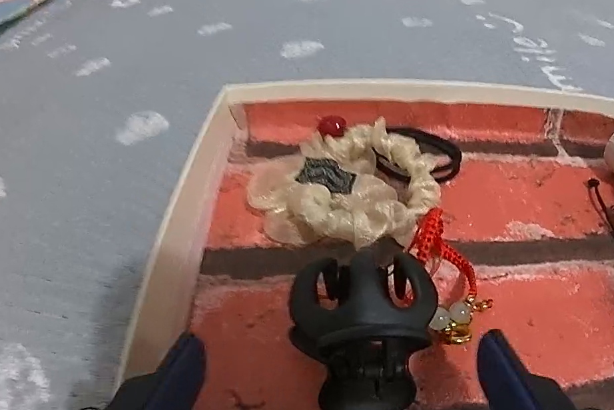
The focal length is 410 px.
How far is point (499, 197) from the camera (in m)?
0.201
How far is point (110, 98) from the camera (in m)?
0.290
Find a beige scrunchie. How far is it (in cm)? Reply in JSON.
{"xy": [300, 213], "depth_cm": 16.6}
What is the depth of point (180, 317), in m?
0.148
